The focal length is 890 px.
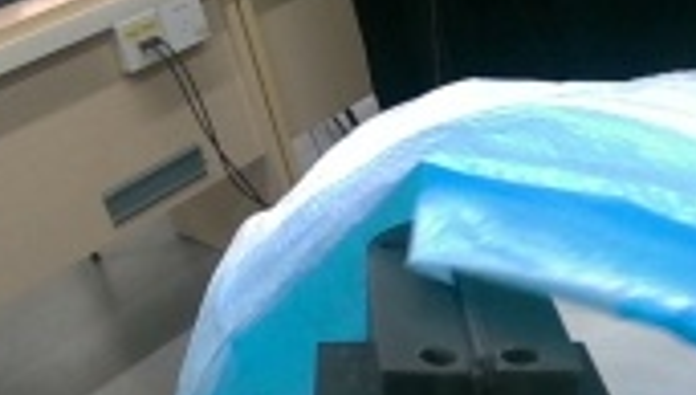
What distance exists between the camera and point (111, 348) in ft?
6.093

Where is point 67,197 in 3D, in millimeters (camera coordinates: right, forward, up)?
(-476, 1500, -1)

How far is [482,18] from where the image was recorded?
154.1cm

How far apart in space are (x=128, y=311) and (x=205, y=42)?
692 millimetres

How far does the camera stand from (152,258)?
219.1cm

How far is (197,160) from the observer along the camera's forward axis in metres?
1.665

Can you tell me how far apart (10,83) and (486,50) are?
795mm

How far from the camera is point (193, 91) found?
161.4cm

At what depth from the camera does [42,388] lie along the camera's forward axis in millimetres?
1783

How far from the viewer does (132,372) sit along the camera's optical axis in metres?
1.753

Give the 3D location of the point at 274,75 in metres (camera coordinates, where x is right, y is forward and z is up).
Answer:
(-0.142, 1.738, 0.236)

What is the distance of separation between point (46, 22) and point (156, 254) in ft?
2.918

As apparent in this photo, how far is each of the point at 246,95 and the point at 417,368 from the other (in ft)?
5.394

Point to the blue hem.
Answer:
(624,213)

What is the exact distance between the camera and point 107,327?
6.368ft
